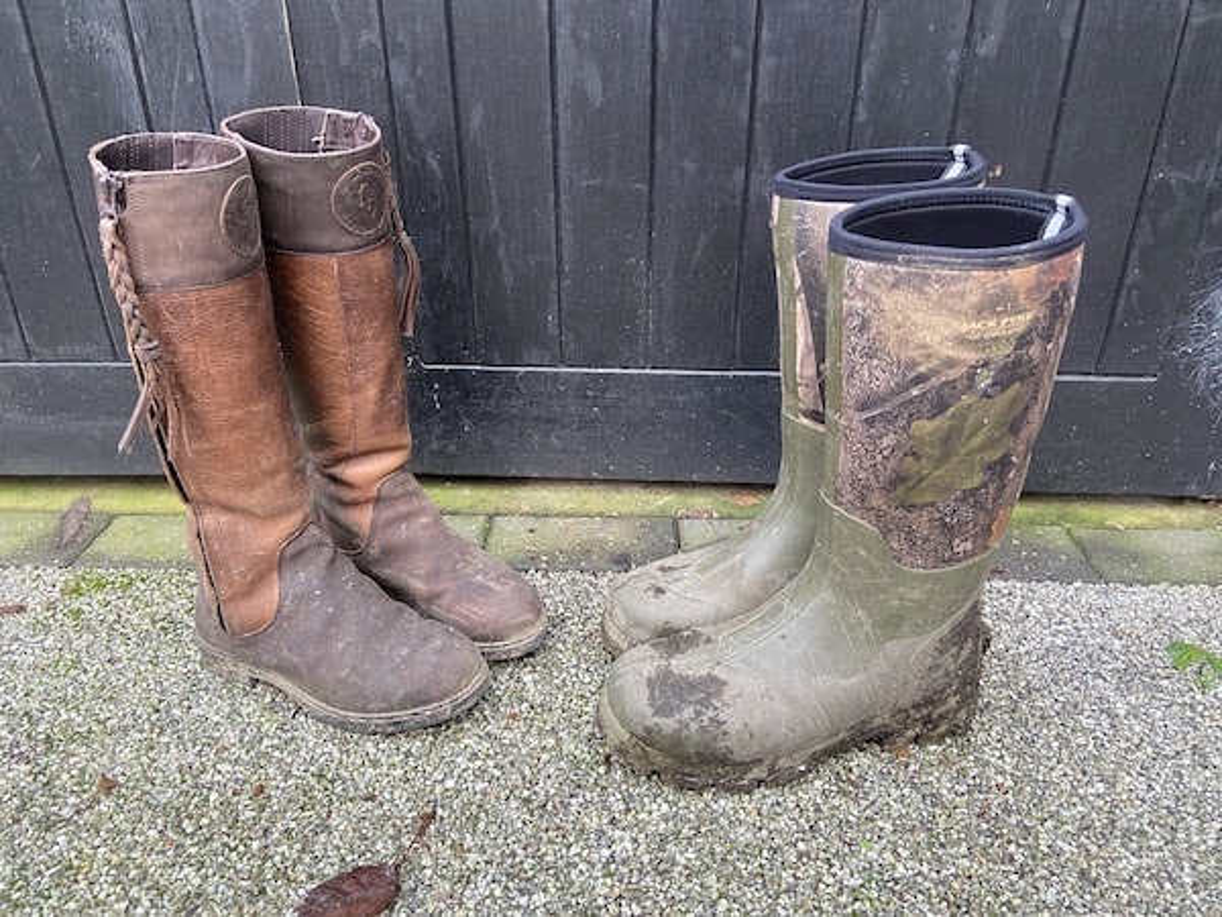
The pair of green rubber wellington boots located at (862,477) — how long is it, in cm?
42.4 cm.
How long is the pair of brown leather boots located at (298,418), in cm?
42.2 cm.
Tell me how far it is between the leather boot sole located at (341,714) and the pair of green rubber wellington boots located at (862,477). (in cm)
38.6 cm.
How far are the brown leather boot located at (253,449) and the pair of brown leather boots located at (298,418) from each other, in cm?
9.3 cm.
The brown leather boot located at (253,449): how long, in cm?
42.2 cm.
